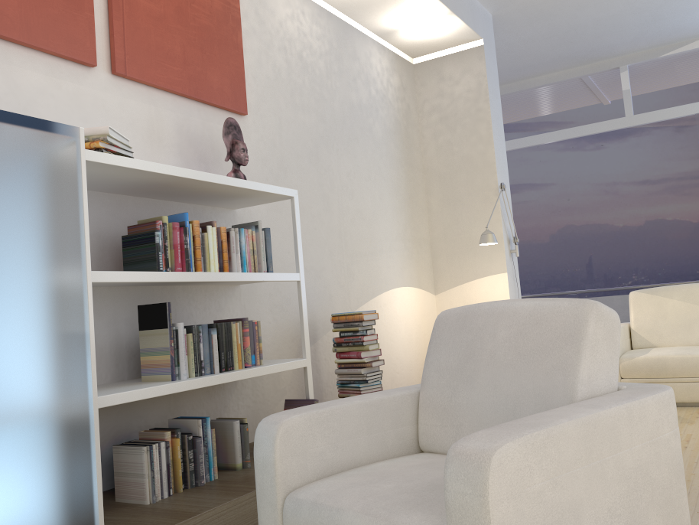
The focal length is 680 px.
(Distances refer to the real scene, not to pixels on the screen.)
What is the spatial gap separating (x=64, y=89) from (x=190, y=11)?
3.41 ft

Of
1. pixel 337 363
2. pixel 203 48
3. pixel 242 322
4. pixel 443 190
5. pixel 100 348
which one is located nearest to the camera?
pixel 100 348

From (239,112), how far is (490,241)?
236cm

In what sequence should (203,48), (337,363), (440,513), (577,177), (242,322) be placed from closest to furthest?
(440,513), (242,322), (203,48), (337,363), (577,177)

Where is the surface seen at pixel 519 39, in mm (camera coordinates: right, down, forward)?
(1809, -2371, 7182)

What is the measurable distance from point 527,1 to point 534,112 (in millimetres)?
3654

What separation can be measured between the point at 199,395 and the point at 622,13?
5673 millimetres

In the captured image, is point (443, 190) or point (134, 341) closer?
point (134, 341)

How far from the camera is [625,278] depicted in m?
13.1

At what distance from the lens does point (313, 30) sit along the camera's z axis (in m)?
5.00

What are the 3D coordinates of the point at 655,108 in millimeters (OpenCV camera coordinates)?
(6325, -3191, 14005)

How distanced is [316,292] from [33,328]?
2695 mm

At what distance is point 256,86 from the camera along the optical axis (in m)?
4.31

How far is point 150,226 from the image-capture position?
295 centimetres

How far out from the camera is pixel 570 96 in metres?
9.12

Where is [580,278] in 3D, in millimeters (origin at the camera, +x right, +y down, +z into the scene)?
(4406, 313, 12971)

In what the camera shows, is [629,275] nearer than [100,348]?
No

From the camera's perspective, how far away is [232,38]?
4091mm

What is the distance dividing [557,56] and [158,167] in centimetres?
618

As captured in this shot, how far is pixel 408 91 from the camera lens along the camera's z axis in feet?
20.9

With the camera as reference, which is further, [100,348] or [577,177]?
[577,177]

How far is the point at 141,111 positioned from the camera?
344cm

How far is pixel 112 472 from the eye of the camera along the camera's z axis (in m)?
3.06
